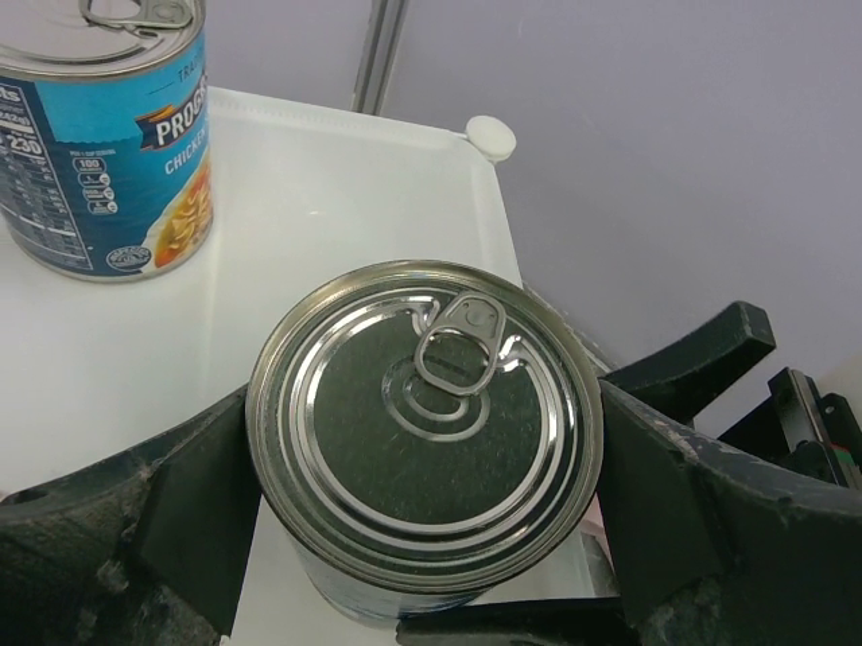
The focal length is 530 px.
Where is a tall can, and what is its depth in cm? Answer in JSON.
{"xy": [423, 407], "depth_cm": 11.1}
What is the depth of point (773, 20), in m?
0.425
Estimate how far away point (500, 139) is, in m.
0.348
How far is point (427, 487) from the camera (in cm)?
10.4
